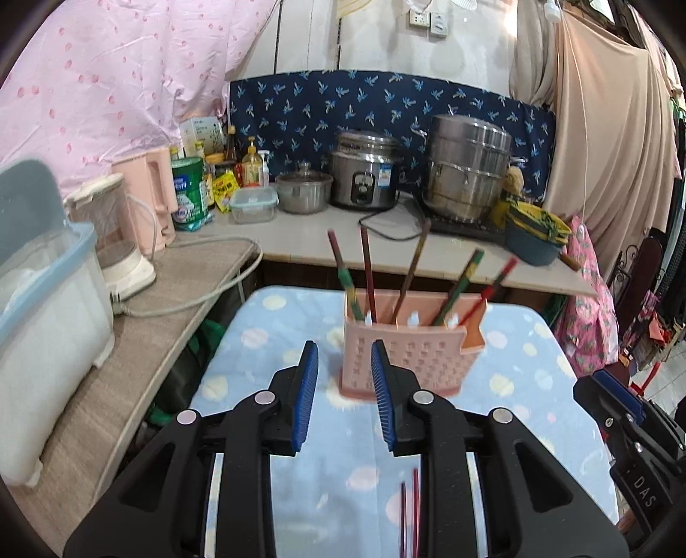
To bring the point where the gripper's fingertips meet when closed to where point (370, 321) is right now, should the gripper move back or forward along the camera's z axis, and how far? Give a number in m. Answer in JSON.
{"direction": "forward", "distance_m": 0.211}

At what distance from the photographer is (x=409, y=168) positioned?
103.1 centimetres

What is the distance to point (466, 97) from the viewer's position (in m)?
0.80

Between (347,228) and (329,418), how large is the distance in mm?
544

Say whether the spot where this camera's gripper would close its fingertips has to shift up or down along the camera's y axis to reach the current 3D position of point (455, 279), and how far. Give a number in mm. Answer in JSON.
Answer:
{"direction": "up", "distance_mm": 32}

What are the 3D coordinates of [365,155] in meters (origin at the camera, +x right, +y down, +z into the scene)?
(0.066, -0.382, 0.756)

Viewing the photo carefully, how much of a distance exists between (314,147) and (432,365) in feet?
3.33

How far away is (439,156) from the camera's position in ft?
2.26

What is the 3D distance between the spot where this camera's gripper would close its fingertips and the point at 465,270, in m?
0.23

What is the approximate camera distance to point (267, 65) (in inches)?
34.59

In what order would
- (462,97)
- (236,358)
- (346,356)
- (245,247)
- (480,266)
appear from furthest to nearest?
1. (462,97)
2. (480,266)
3. (245,247)
4. (236,358)
5. (346,356)

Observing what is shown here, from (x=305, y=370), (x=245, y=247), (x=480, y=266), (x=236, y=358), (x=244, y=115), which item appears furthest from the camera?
(x=244, y=115)

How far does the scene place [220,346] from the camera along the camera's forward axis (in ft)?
1.34

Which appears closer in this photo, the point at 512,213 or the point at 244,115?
the point at 512,213

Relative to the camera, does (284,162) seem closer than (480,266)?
No

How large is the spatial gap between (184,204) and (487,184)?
883mm

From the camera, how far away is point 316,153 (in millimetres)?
1047

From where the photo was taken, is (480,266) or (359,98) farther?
(359,98)

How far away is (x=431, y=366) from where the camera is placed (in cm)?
30.6

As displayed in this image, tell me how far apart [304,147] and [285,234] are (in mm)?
569

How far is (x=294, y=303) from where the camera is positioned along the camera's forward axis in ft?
1.71

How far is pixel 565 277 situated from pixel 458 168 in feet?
1.65

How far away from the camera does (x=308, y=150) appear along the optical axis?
3.431 ft

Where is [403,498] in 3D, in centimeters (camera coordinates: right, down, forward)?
(6.9, 25.8, 22.3)

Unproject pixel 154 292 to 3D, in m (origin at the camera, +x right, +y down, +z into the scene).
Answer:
(-0.359, 0.026, 0.407)

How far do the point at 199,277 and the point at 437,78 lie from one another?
107.7 cm

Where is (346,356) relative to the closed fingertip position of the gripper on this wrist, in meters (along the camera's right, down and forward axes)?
(0.003, 0.059, 0.178)
